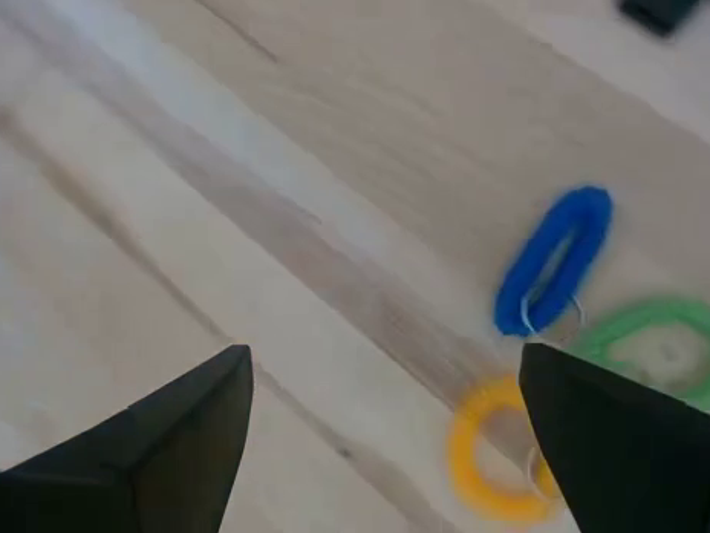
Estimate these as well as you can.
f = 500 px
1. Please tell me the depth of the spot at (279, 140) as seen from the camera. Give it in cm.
22.7 cm
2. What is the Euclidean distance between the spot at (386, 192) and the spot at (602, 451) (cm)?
15.1 cm
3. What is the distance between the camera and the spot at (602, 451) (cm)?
7.9 cm
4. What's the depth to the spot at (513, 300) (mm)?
196 mm
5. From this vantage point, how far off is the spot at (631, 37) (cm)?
19.7 cm
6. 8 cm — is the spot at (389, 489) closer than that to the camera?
no
